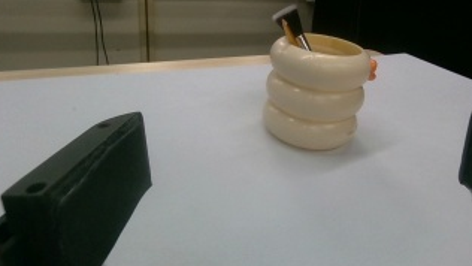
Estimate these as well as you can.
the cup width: 9.7 cm
